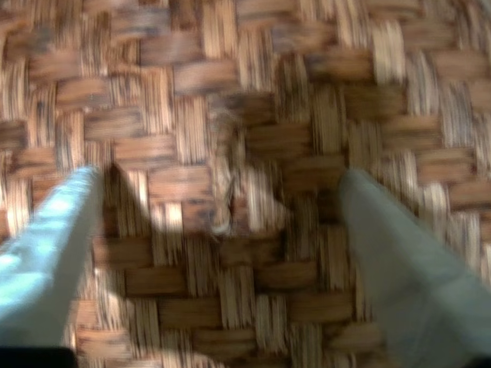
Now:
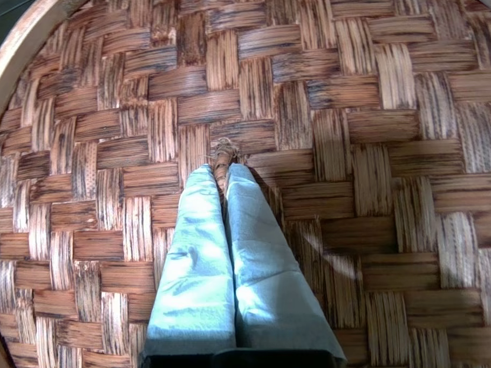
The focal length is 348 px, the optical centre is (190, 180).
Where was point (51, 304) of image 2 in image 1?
out of view
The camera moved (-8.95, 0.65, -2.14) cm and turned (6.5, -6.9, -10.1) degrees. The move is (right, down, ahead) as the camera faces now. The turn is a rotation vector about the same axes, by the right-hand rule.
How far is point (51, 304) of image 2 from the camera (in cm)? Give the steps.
In image 1: out of view, so can't triangulate
Depth by eye ~ 17.0 cm
